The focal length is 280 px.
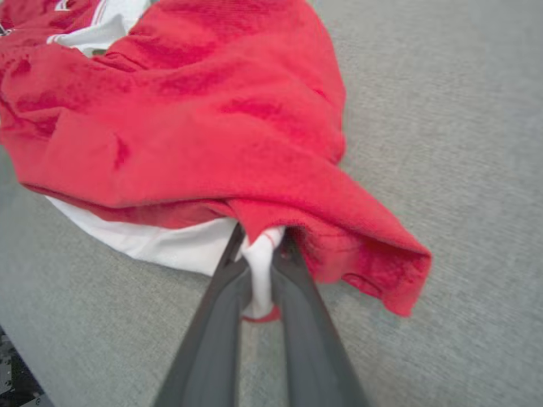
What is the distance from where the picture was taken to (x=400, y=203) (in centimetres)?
15.1

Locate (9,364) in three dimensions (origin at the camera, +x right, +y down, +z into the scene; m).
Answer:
(-0.343, 0.212, 0.326)

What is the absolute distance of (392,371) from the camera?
0.121m

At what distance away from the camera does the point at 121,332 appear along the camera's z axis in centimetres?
15.0

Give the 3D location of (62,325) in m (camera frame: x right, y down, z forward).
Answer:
(-0.127, 0.075, 0.157)

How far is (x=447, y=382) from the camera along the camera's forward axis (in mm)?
116

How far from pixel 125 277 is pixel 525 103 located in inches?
10.15

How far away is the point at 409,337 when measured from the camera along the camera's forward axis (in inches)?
4.91

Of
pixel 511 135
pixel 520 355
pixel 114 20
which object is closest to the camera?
pixel 520 355

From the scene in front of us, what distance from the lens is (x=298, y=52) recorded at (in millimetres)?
149

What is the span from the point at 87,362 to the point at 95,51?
271 millimetres

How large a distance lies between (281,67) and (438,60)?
11.9 centimetres

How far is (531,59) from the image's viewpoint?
0.182 metres

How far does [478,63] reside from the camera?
0.611ft

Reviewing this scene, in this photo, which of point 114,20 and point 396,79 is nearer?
point 396,79

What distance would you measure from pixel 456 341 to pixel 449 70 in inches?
6.40

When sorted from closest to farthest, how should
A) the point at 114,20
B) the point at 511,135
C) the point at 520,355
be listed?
the point at 520,355
the point at 511,135
the point at 114,20

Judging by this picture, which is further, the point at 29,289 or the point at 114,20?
the point at 114,20

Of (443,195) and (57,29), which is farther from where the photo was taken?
(57,29)

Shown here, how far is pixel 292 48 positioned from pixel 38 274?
0.726 feet

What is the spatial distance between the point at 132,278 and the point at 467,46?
0.877 feet

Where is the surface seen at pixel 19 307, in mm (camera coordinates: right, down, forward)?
(-172, 71, 173)

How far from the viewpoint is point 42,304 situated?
0.551ft
